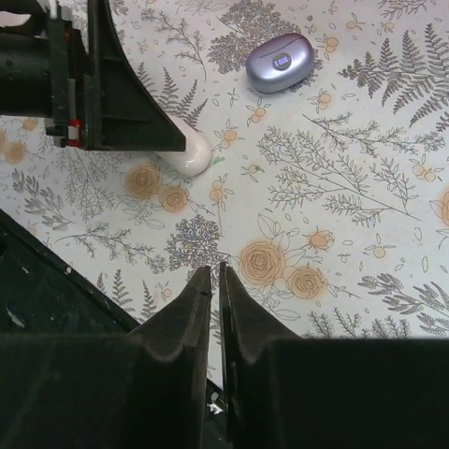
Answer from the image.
Side to side, the width of the small lavender-blue oval case is about 6.2 centimetres.
